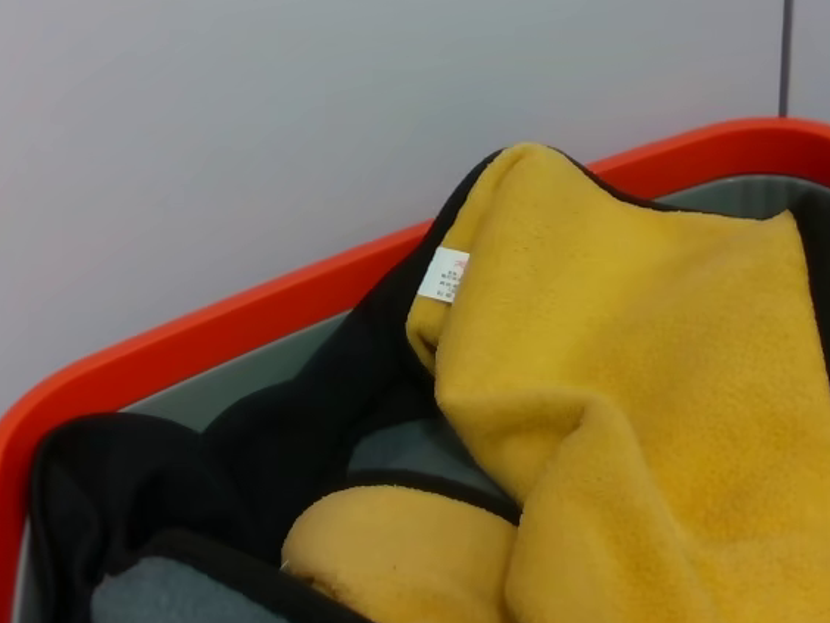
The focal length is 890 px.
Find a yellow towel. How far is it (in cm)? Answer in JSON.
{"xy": [623, 354], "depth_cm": 30.0}
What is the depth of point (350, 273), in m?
0.39
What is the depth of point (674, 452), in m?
0.27
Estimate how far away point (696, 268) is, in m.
0.31
